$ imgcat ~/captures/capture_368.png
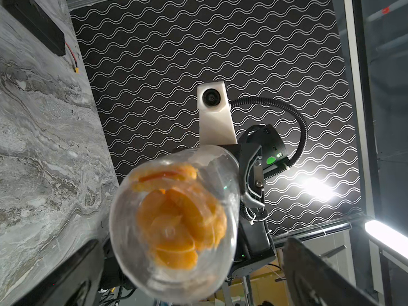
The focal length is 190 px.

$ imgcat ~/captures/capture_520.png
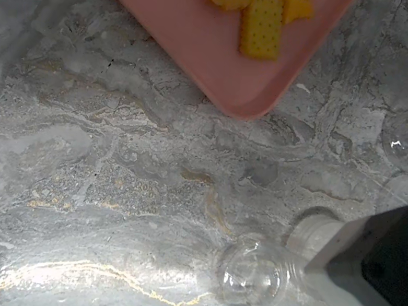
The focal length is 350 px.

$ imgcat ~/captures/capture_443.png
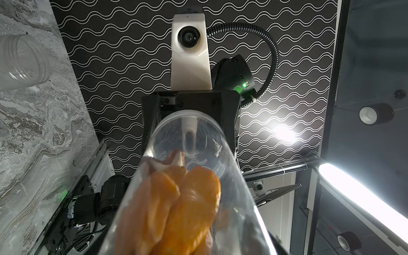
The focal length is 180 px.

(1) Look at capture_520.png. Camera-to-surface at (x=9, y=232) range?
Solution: 219 millimeters
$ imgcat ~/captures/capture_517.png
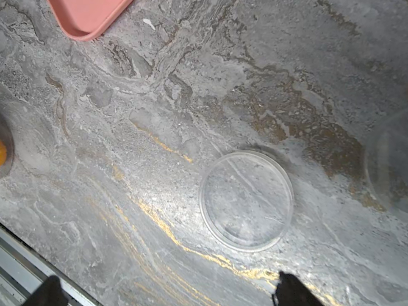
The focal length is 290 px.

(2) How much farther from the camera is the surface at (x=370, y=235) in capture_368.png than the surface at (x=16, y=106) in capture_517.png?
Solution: 430 millimeters
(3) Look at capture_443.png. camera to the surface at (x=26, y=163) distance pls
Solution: 318 millimeters
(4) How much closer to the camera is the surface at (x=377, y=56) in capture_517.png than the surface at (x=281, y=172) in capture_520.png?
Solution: 139 millimeters
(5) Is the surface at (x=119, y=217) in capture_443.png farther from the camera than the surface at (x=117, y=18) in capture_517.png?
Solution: no
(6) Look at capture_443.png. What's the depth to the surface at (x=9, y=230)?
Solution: 271 millimeters
